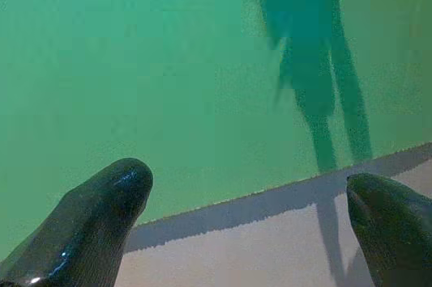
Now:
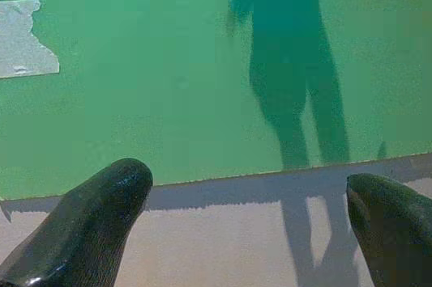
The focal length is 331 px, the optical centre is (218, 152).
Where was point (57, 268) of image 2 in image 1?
on the gripper
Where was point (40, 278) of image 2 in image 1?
on the gripper
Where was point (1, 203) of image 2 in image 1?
out of view
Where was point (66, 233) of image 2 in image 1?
on the gripper
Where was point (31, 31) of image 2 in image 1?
out of view
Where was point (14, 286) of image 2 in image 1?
on the gripper
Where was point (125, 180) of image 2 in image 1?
on the gripper
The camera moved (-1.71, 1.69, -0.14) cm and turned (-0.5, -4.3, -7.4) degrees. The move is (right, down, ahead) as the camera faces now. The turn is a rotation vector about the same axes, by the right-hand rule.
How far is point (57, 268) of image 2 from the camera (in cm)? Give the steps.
In image 1: it moves with the camera, so can't triangulate
Depth by eye ≈ 5.9 cm
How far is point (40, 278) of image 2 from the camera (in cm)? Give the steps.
In image 1: it moves with the camera, so can't triangulate
Depth by eye ≈ 5.6 cm
